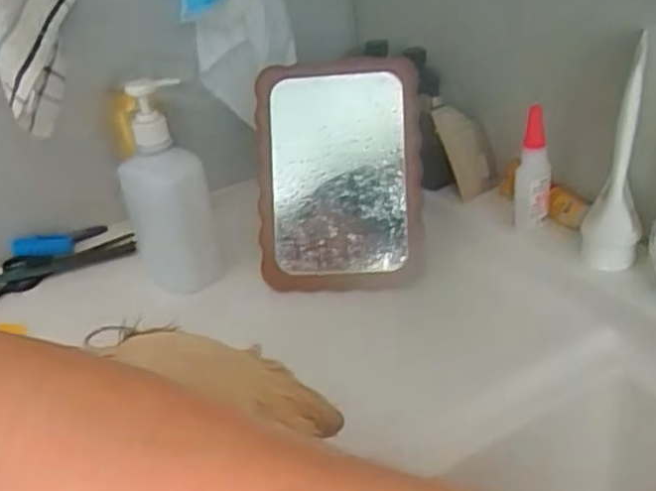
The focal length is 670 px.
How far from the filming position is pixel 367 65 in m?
0.615

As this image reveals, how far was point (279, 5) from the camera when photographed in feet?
2.472

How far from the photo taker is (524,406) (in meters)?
0.513

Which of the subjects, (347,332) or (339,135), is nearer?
(347,332)

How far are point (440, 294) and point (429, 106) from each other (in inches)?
7.91

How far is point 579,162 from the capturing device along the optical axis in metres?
0.631

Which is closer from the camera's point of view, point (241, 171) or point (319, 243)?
point (319, 243)

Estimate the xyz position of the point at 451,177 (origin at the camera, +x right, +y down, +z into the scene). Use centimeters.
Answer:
(13.2, -7.3, 72.4)

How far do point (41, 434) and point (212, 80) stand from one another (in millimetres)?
653

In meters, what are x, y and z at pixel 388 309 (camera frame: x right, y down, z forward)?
(0.054, 0.057, 0.596)

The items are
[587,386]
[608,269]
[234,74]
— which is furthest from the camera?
[234,74]

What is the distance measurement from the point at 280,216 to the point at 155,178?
0.123m

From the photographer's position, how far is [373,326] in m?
0.583

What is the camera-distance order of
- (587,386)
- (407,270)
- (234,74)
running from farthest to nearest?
(234,74)
(407,270)
(587,386)

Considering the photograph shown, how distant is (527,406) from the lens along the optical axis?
0.512 meters

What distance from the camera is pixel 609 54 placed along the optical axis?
0.548 m

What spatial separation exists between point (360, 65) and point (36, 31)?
0.285 meters

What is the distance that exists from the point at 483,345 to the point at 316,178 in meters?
0.223

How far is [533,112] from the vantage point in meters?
0.592

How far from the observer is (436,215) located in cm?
67.0

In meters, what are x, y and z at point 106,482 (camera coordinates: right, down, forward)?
(-0.062, 0.066, 0.184)

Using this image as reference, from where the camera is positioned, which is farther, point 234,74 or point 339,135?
point 234,74

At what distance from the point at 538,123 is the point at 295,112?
224mm
